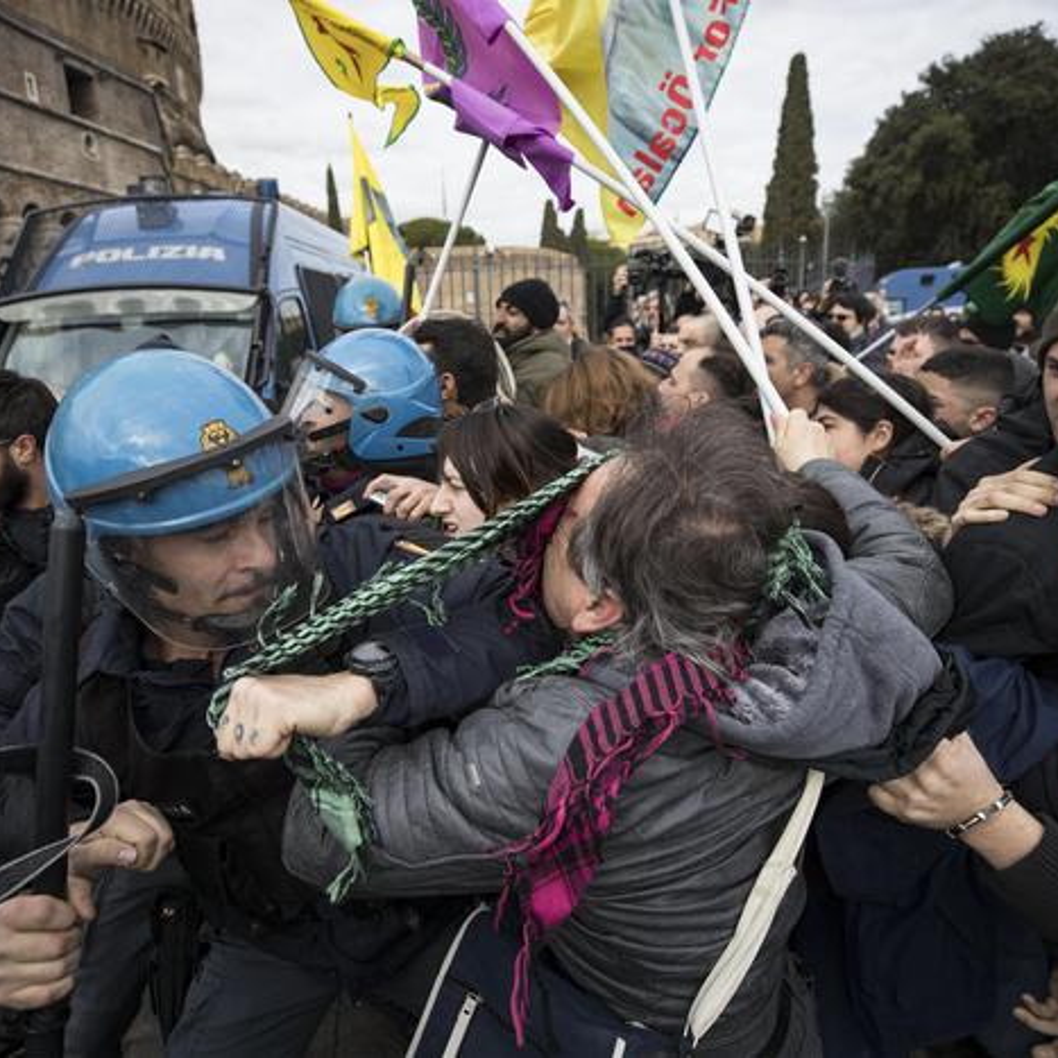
**Question:** Planning a pinch grasp on the blue riot helmet at (184, 497): how wide is it?
**Answer:** 25.8 centimetres

